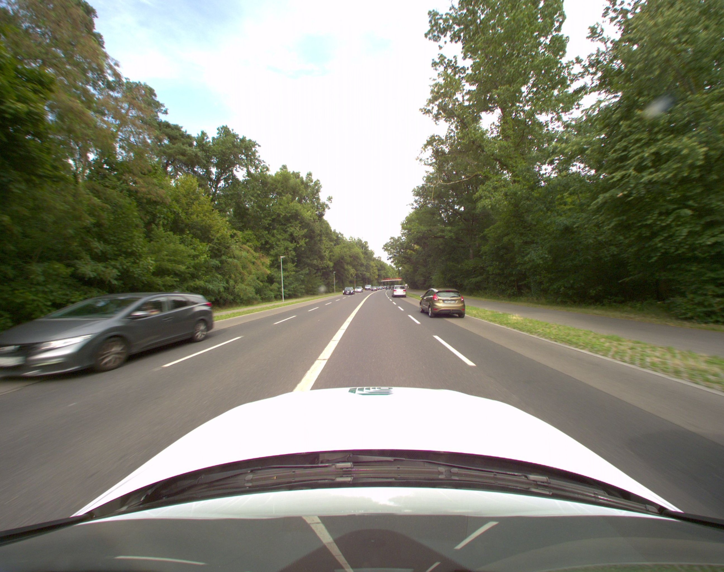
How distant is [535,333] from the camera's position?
8.57 m

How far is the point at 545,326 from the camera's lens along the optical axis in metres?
9.53

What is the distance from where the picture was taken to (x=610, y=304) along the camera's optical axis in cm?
1524

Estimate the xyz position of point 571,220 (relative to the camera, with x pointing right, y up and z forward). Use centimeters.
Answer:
(1097, 341, 1458)

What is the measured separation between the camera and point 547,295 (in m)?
20.0

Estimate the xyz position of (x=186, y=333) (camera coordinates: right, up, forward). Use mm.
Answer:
(-4770, -1271, 7143)

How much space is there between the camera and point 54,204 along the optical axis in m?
10.3

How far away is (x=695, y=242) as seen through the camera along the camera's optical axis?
845 centimetres

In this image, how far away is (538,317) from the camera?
12154 millimetres

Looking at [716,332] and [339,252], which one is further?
[339,252]

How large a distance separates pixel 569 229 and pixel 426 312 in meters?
11.1

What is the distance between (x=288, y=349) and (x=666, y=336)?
10125mm

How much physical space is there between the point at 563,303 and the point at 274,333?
58.9ft

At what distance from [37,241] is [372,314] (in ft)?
54.3

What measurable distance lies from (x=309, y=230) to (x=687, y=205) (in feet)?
134

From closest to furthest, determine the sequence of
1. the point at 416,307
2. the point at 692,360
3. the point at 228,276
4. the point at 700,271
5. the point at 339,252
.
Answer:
1. the point at 692,360
2. the point at 700,271
3. the point at 416,307
4. the point at 228,276
5. the point at 339,252

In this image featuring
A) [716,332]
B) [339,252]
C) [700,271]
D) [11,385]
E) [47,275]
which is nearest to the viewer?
[11,385]

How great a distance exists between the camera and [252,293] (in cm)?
2548

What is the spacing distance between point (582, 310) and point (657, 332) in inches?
246

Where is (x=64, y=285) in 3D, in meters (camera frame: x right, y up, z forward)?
(-13.65, -0.03, 12.23)

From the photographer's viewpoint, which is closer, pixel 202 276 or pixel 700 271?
pixel 700 271

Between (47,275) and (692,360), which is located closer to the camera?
(692,360)

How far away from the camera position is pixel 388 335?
8.31 meters
